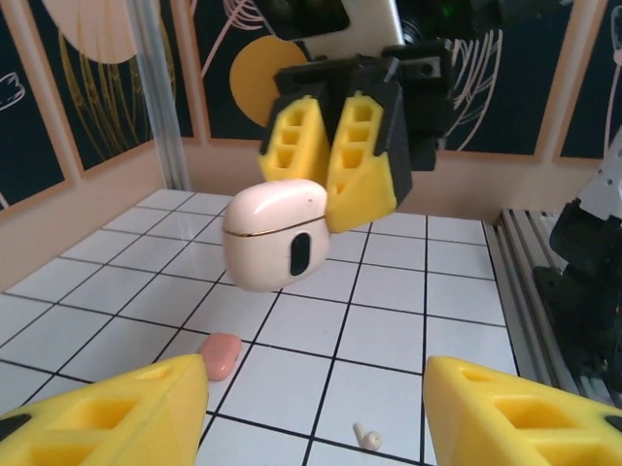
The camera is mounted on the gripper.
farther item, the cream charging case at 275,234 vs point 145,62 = point 145,62
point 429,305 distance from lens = 0.518 metres
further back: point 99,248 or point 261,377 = point 99,248
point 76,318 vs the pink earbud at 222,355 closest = the pink earbud at 222,355
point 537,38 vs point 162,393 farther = point 537,38
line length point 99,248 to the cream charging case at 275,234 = 0.629 metres
